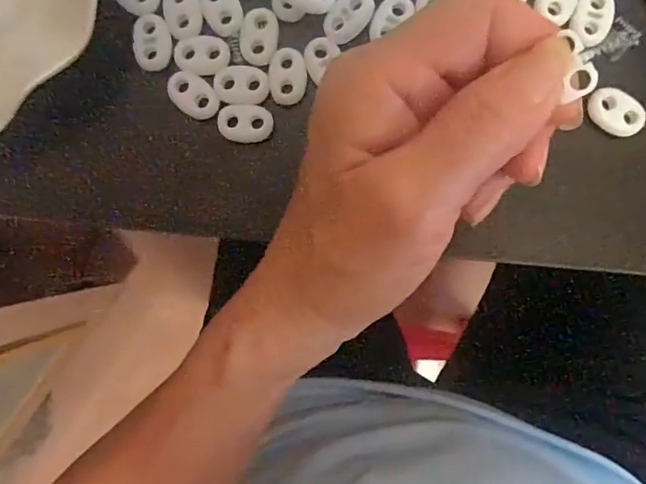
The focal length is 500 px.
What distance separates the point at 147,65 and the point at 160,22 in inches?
0.73

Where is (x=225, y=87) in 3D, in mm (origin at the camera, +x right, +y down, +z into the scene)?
(-40, -63, 206)

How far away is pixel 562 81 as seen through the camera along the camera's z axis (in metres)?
0.136

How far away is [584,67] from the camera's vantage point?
136mm

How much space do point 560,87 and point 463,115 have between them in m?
0.032

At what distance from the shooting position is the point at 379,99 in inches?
5.31

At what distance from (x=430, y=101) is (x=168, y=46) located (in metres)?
0.123

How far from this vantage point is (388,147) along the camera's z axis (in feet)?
0.445

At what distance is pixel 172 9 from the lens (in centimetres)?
20.6

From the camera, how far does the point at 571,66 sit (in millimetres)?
136

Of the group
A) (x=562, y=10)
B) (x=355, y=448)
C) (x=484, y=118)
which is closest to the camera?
(x=484, y=118)

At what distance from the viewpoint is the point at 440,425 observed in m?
0.293

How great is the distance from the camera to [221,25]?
20.5cm

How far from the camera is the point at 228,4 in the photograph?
20.5cm

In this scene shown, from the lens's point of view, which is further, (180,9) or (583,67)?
(180,9)

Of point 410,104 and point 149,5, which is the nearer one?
point 410,104

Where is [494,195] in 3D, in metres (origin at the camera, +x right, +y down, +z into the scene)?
(0.058, -0.016, 0.170)

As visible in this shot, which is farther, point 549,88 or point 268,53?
point 268,53

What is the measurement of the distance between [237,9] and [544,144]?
13.2 cm

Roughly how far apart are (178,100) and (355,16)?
79 mm

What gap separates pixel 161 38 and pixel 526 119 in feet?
0.490

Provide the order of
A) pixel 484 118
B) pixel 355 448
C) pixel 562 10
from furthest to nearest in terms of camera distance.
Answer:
1. pixel 355 448
2. pixel 562 10
3. pixel 484 118

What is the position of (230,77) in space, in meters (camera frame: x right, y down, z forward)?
(-0.038, -0.067, 0.204)
